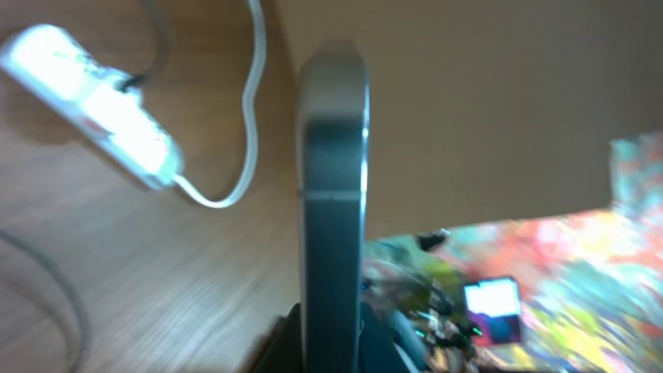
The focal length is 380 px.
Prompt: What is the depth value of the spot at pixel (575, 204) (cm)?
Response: The camera is 85.6 centimeters from the spot at pixel (575, 204).

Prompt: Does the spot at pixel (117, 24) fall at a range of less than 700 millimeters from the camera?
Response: yes

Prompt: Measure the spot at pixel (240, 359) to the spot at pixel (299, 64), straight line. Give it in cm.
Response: They're about 65.1 centimeters apart.

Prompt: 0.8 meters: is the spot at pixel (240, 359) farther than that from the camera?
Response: no

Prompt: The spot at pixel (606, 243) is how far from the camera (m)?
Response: I'd estimate 2.173 meters.

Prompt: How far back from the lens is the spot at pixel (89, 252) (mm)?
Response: Somewhere near 391 millimeters.

